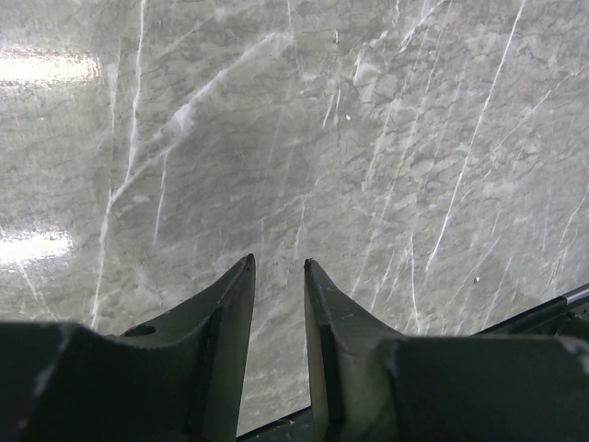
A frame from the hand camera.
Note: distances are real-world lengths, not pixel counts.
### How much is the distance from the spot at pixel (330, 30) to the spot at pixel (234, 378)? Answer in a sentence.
The spot at pixel (234, 378) lies at a distance from the spot at pixel (330, 30) of about 233 mm.

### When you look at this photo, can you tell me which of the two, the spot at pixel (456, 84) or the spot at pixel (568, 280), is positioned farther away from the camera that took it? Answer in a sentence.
Of the two, the spot at pixel (456, 84) and the spot at pixel (568, 280), the farther is the spot at pixel (568, 280).

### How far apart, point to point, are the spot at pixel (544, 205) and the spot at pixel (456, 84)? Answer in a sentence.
The estimated distance from the spot at pixel (456, 84) to the spot at pixel (544, 205) is 208 mm.

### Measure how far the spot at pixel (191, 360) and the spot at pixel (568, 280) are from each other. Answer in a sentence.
The distance from the spot at pixel (191, 360) to the spot at pixel (568, 280) is 577 mm.

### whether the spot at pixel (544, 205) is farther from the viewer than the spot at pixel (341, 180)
yes

